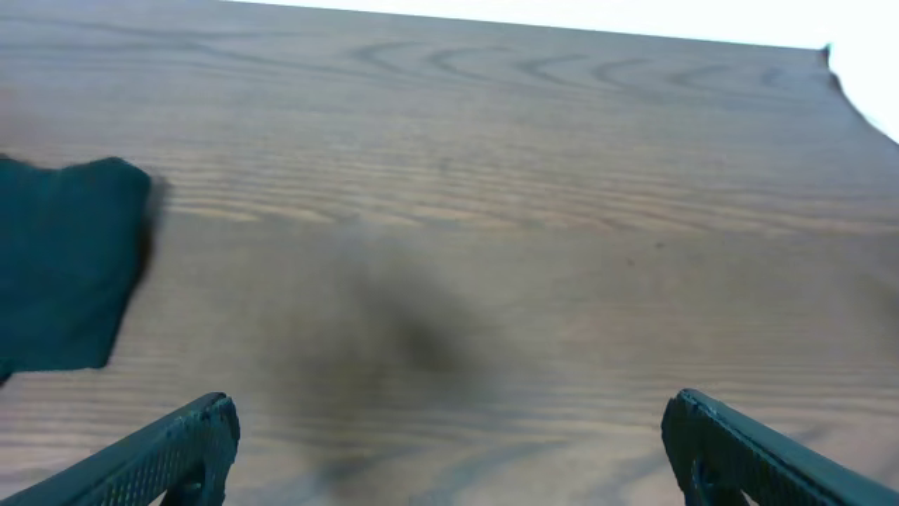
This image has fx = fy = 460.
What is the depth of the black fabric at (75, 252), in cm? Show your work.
Actual size ≈ 14.2 cm
Edges: (75, 166), (75, 368)
Apparent size = 368 − 166 = 202 px
Depth = focal length × actual size ÷ apparent size = 460 × 14.2 ÷ 202 = 32.3 cm
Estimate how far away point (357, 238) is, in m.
0.382
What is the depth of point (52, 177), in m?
0.320
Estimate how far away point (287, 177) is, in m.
0.411
